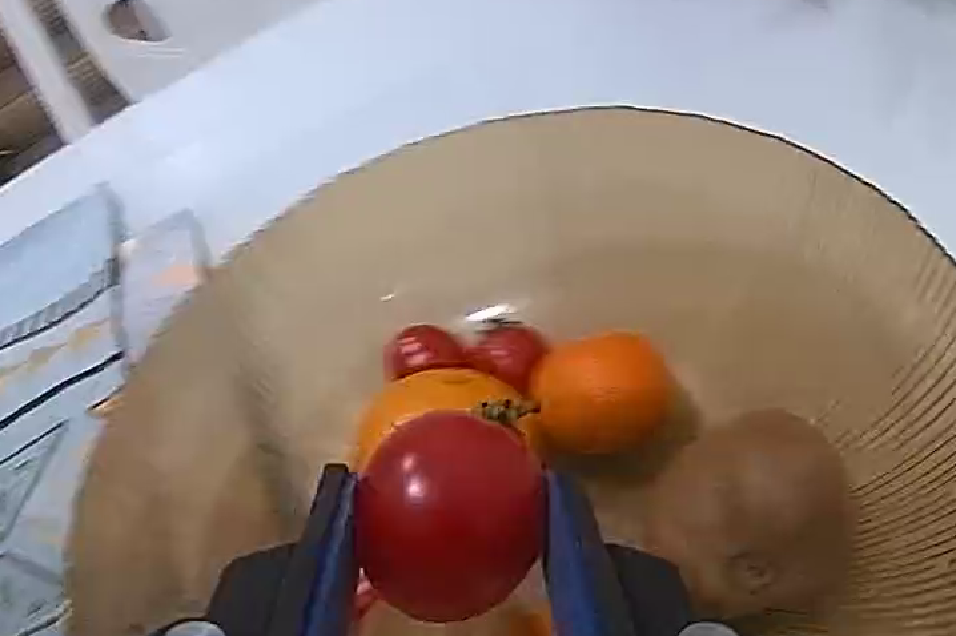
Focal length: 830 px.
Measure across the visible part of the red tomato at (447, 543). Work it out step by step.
Physical size ≈ 3.1 cm
Opposite edges: (444, 620), (453, 412)
Size in the image = √((453 - 444)² + (620 - 412)²) = 208 px
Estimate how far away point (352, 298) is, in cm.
29.8
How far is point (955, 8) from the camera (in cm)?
37.2
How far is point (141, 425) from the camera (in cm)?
25.7
